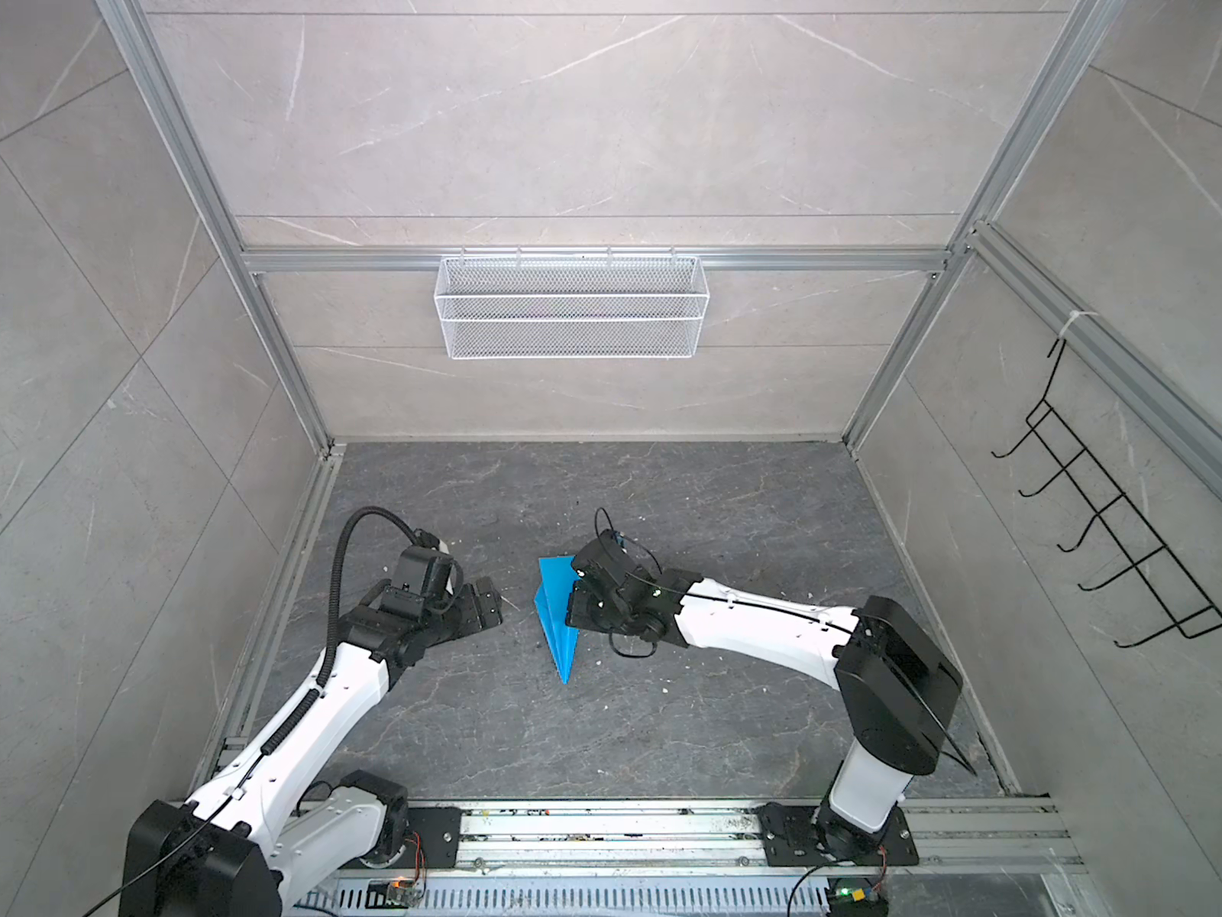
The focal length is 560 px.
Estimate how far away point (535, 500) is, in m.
1.128
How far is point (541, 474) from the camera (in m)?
1.180
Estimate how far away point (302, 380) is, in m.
1.136
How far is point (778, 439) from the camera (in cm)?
126.6
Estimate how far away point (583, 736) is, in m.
0.840
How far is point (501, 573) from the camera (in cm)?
101.7
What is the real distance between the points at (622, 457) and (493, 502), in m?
0.299
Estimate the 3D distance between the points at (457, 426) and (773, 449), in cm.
70.3
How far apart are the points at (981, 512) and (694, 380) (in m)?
0.545
